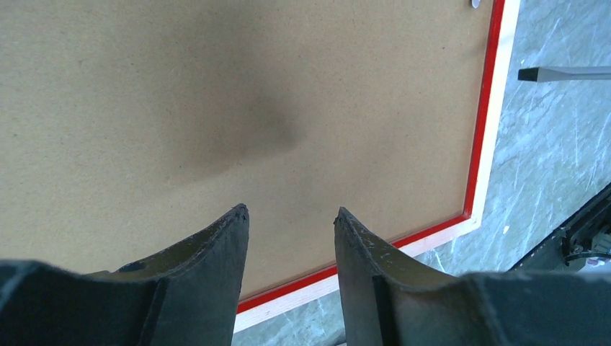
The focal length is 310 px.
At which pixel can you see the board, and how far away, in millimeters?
[216,87], 155 millimeters

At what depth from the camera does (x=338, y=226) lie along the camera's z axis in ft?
0.43

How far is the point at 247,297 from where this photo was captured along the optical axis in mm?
213

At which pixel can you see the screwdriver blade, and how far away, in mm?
(568,72), 166 mm

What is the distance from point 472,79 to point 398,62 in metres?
0.07

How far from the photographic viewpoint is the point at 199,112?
0.512 ft

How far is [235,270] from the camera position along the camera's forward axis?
4.68 inches

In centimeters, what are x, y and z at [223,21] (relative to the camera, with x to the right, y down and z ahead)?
(-3.8, -7.2, 14.5)

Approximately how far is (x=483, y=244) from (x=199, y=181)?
310 mm

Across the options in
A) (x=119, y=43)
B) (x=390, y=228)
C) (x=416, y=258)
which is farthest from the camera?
(x=416, y=258)

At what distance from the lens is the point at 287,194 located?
0.641 feet

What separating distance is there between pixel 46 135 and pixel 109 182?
0.03 meters

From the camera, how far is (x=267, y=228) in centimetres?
19.8

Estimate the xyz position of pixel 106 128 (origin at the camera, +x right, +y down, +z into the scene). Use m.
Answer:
(-0.091, -0.021, 0.141)

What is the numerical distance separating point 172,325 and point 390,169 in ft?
0.61

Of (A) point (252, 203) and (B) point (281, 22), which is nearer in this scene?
(B) point (281, 22)

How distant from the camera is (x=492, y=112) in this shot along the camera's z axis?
0.23m

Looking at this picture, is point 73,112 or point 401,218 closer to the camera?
point 73,112

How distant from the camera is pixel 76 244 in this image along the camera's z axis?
0.15 meters
